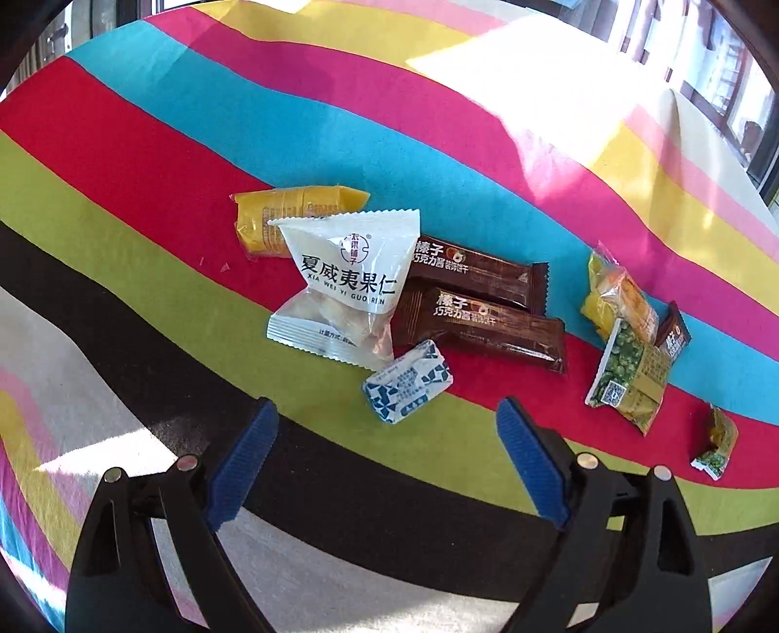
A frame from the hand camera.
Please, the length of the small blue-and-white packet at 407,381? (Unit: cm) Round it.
about 4 centimeters
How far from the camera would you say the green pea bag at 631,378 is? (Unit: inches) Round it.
about 5 inches
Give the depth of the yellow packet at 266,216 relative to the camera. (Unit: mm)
about 125 millimeters
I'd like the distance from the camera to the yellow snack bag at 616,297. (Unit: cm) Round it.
about 13 centimeters
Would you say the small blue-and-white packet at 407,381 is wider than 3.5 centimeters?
no
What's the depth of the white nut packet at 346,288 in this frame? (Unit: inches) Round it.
about 5 inches
